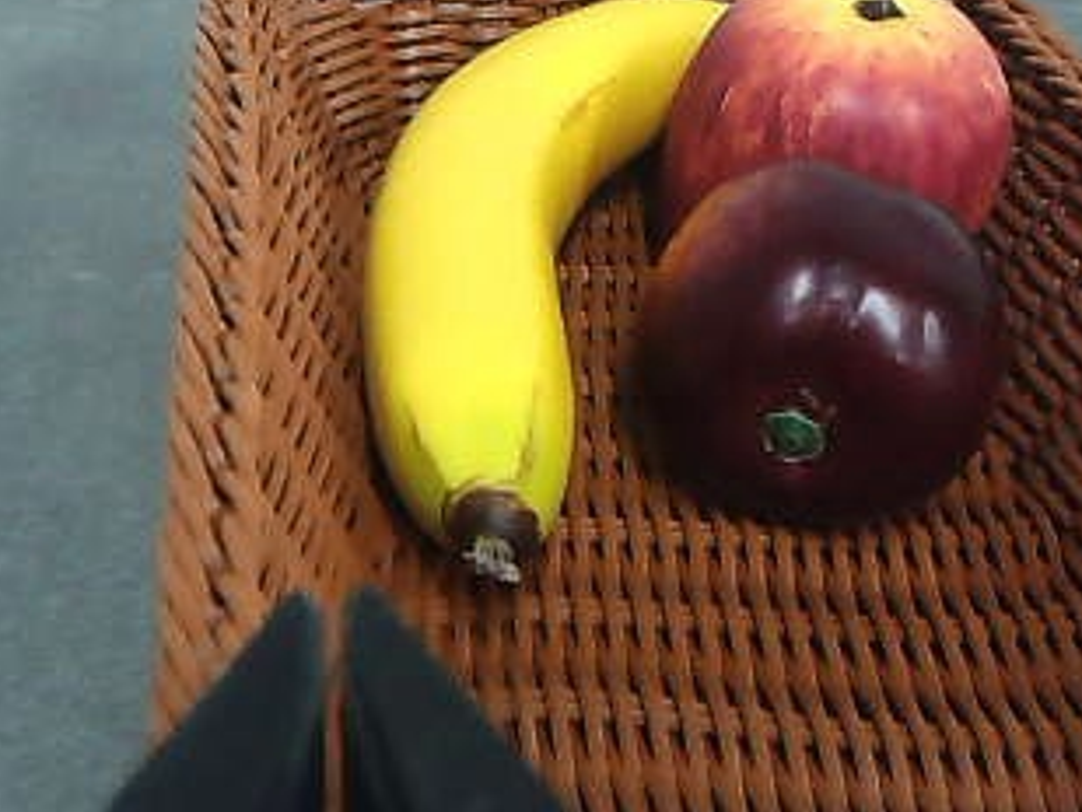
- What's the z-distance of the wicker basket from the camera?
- 10 inches.
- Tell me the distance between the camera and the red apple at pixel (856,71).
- 12 inches.
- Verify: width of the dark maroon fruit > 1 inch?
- Yes.
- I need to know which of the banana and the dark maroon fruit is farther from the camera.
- The banana.
